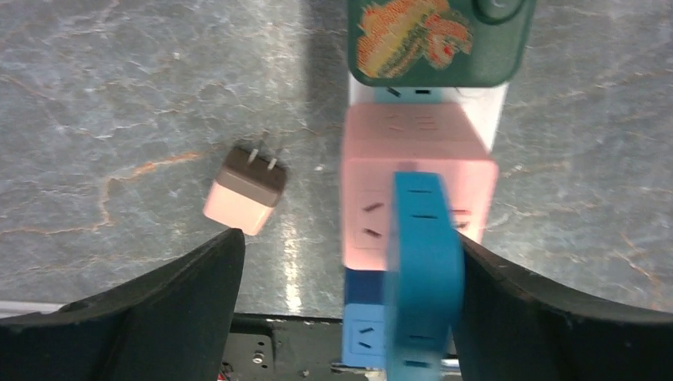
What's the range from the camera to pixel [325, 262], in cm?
approx. 29.2 centimeters
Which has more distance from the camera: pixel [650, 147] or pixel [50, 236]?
pixel [50, 236]
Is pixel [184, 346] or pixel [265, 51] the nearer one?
pixel [184, 346]
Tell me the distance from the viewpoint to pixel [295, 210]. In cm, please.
approx. 26.3 centimeters
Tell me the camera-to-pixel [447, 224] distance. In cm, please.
approx. 10.1 centimeters
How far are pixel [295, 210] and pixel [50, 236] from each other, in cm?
approx. 20.3 centimeters
